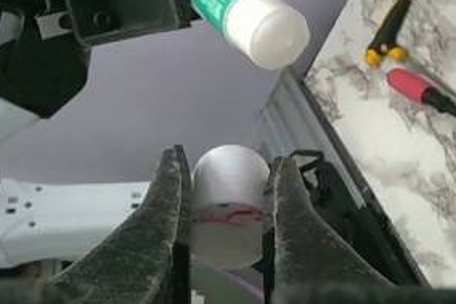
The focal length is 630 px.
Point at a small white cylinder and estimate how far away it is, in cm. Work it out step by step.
Position in the image: (230, 172)
Edge pixels: (222, 267), (233, 145)
Apparent size = sqrt((233 - 222)^2 + (267 - 145)^2) = 122 px
Real size: about 2.7 cm
Depth = focal length * real size / apparent size = 630 * 2.7 / 122 = 13.9 cm
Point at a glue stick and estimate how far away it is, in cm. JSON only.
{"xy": [235, 0], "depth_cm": 16.8}
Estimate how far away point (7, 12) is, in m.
0.37
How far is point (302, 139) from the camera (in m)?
0.76
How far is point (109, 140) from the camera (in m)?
0.85
